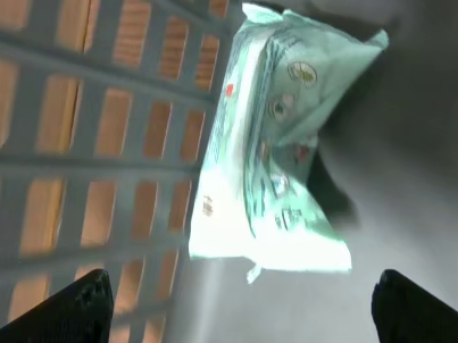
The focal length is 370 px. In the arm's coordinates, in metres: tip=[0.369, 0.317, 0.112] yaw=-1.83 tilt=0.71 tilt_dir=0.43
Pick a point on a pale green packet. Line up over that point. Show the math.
Pale green packet: pixel (298, 61)
Where the gripper would land: (309, 253)
Error right in the picture ≈ 0.000 m
Error up in the picture ≈ 0.074 m
Picture right, in the arm's axes = (cos(yaw), sin(yaw)) = (cos(-1.83), sin(-1.83)) = (-0.256, -0.967)
Picture up, in the arm's axes = (-sin(yaw), cos(yaw)) = (0.967, -0.256)
Move = error right · picture right + error up · picture up = 0.000 · (-0.256, -0.967) + 0.074 · (0.967, -0.256) = (0.072, -0.019) m
New position = tip + move = (0.369, 0.317) + (0.072, -0.019) = (0.441, 0.298) m
Length of the move = √(0.072² + (-0.019)²) = 0.074 m
Lined up already (within 0.02 m)? 0.074 ≥ 0.02, so no
